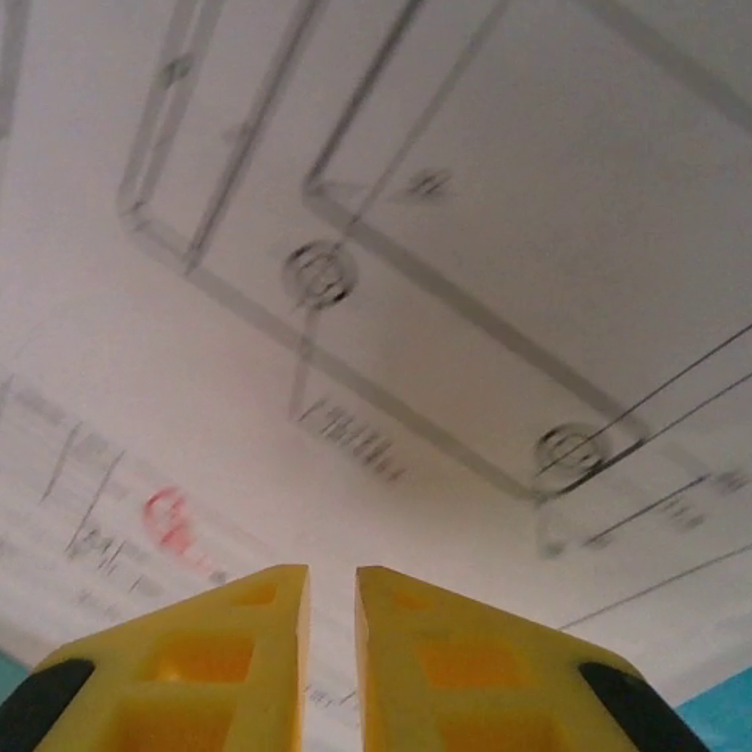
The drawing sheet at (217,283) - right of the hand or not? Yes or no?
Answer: No
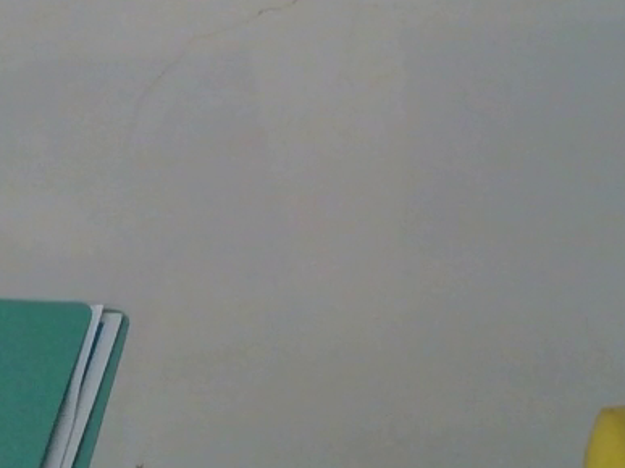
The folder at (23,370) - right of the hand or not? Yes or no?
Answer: No
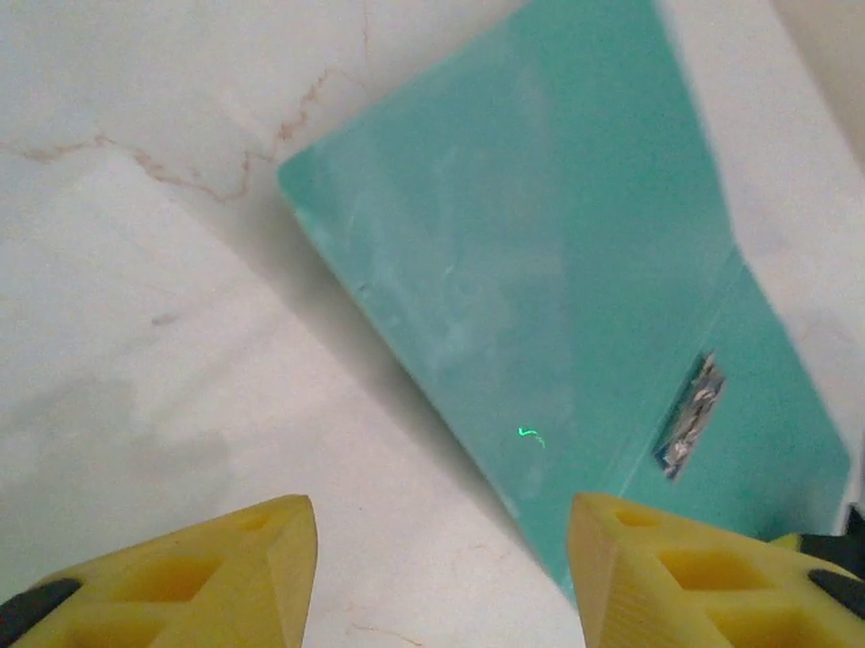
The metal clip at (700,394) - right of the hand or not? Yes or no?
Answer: Yes
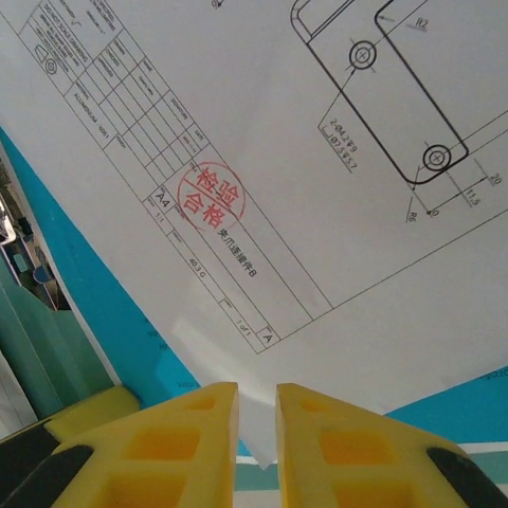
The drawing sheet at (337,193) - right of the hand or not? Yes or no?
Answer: Yes
